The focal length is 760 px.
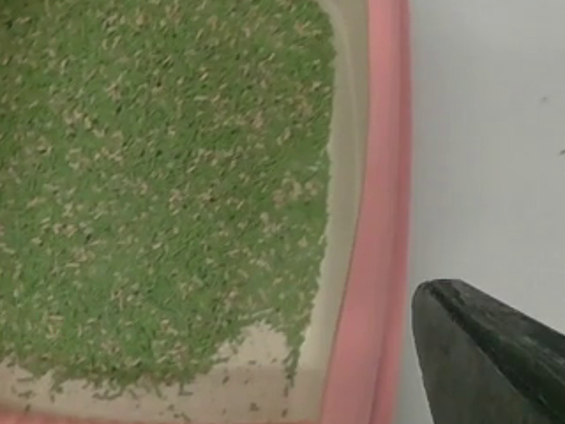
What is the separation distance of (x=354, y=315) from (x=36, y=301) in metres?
0.193

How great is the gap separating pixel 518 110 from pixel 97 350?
293mm

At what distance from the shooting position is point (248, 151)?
45.0 centimetres

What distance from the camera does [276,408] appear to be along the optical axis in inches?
17.18

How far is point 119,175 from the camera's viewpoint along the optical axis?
438mm

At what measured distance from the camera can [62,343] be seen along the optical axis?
420 mm

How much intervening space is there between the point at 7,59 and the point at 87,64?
4.8cm

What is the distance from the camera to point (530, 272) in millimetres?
474

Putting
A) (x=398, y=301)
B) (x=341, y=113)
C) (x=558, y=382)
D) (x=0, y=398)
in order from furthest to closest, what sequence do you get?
1. (x=341, y=113)
2. (x=0, y=398)
3. (x=398, y=301)
4. (x=558, y=382)

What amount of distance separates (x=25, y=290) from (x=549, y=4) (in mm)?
370

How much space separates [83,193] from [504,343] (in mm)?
356

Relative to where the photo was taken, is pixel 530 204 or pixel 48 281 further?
pixel 530 204

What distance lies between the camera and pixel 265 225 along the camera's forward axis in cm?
44.6

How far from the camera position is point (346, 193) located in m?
0.444

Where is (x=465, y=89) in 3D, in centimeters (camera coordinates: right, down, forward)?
(11.2, -7.6, 48.4)

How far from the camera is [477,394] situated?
4.76 inches

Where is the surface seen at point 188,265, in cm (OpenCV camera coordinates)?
(-5.5, 3.1, 43.6)

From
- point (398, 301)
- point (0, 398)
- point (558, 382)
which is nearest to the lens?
point (558, 382)

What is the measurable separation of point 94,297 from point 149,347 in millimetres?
42

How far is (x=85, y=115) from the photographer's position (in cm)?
44.0

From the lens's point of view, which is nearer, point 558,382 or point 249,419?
point 558,382

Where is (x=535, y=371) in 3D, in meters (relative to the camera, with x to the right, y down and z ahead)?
(0.032, 0.020, 0.101)
